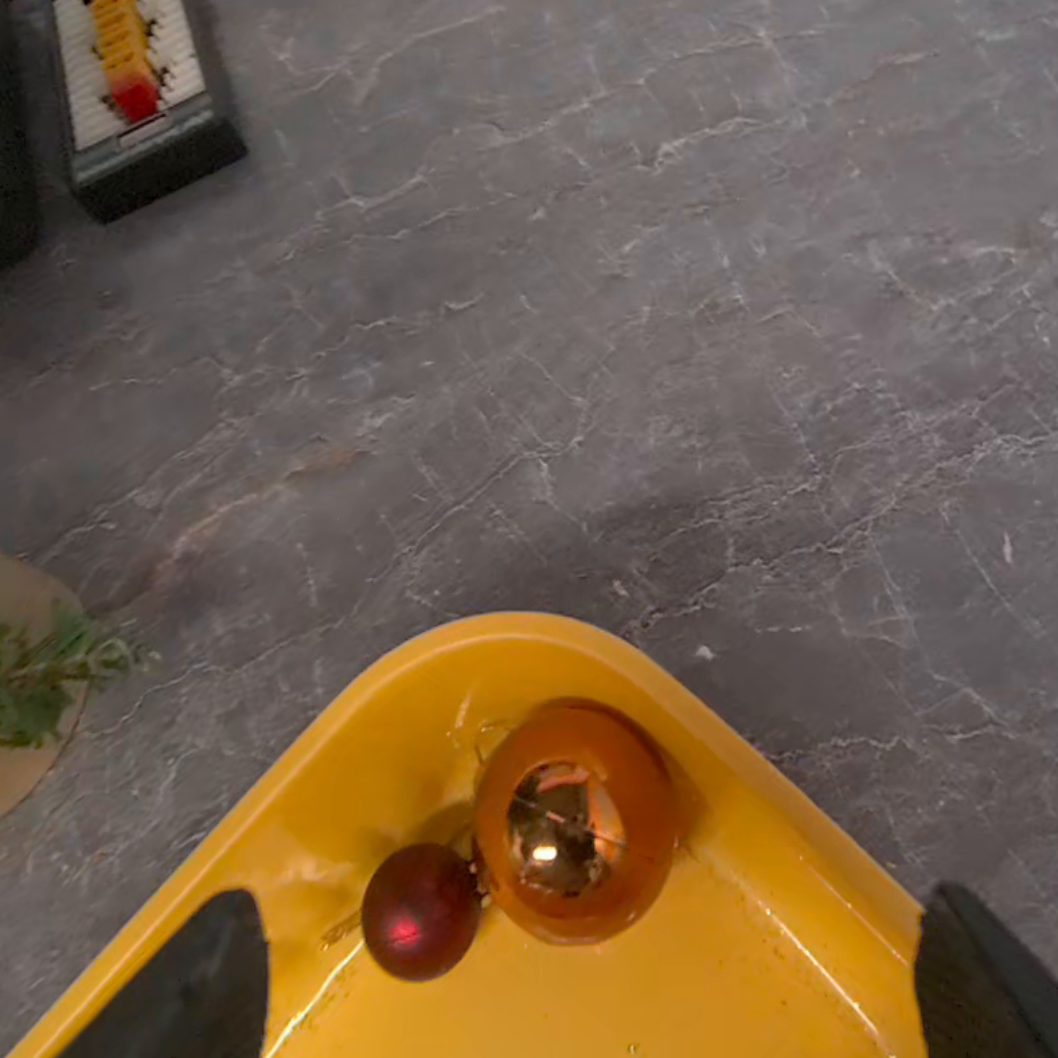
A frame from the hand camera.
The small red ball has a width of 27 mm.
